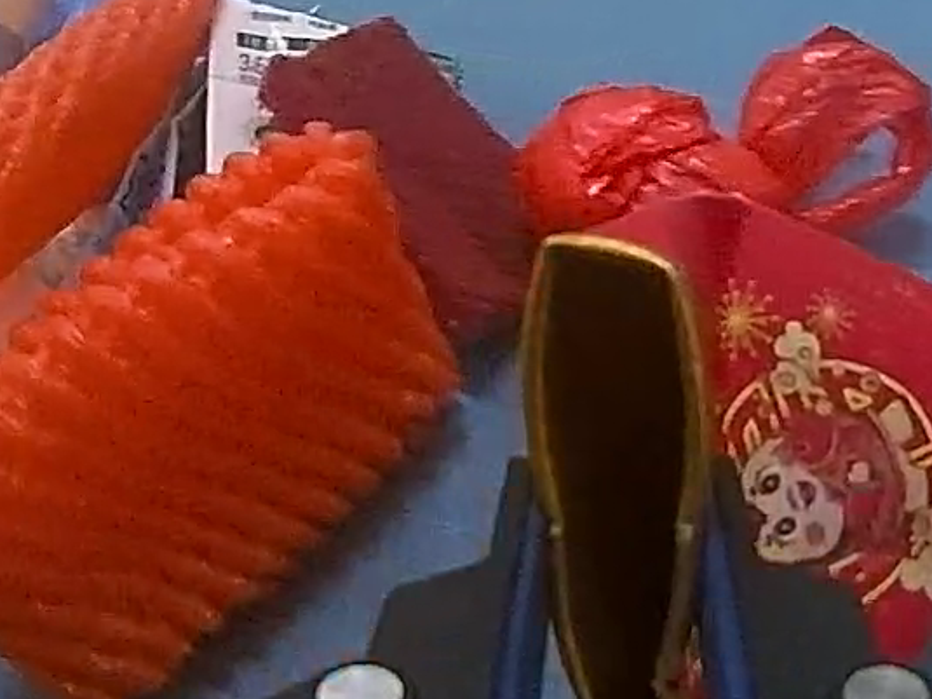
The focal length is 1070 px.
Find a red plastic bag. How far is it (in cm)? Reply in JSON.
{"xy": [612, 150], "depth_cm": 22.6}
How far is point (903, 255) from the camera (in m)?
0.239
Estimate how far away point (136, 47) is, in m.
0.219
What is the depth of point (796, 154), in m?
0.234
